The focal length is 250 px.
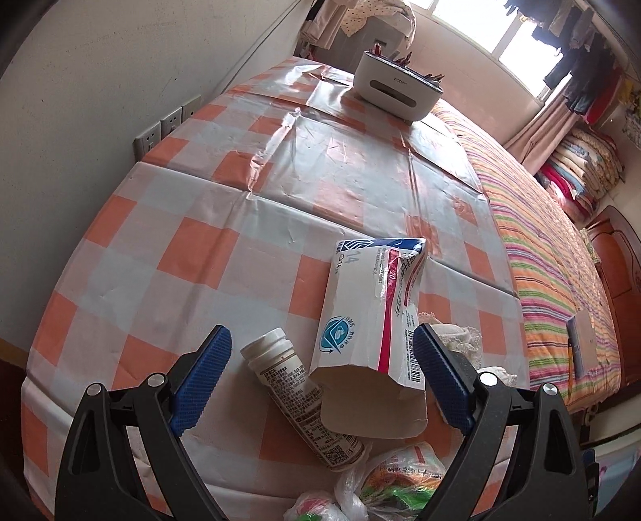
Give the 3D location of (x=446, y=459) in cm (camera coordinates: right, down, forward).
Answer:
(11.6, 18.2, 15.1)

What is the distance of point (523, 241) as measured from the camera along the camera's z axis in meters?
0.429

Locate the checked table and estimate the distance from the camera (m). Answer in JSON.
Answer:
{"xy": [167, 248], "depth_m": 0.177}

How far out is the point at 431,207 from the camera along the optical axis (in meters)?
0.332

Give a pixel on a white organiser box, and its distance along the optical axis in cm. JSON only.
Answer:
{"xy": [397, 93], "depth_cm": 44.2}

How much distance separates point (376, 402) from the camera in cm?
12.6

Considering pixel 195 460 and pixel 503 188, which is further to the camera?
pixel 503 188

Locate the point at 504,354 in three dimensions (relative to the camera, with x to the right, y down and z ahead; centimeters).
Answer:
(23.5, 11.9, 23.7)

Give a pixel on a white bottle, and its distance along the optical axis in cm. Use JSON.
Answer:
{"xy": [296, 390], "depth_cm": 13.1}

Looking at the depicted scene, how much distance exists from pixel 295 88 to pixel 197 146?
29.2cm

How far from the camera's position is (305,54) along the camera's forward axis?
1226mm

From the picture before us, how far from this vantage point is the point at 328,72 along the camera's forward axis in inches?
21.91

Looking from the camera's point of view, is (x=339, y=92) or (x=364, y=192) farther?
(x=339, y=92)

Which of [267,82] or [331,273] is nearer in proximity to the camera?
[331,273]

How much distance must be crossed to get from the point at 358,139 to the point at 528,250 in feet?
1.451

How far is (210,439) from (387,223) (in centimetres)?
27.1

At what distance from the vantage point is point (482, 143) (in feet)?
2.464

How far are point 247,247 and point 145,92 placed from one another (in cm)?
44.6

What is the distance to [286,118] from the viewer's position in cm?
33.7

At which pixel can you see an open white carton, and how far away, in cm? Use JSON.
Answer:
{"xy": [372, 321], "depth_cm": 12.9}

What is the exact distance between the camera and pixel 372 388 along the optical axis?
0.393ft
